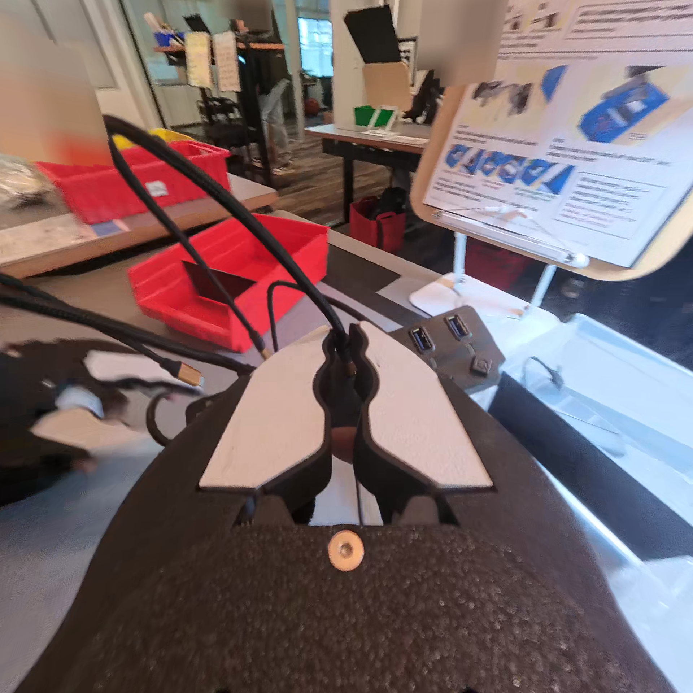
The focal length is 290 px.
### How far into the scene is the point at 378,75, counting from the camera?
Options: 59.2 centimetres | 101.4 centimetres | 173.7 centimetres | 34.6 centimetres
173.7 centimetres

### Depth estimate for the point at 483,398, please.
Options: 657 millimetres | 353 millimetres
353 millimetres

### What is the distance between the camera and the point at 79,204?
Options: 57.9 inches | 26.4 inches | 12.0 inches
26.4 inches

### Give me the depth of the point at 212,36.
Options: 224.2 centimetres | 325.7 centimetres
224.2 centimetres

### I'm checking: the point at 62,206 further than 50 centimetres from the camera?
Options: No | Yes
Yes

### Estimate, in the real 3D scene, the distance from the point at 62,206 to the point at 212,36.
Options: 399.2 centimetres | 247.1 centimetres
247.1 centimetres

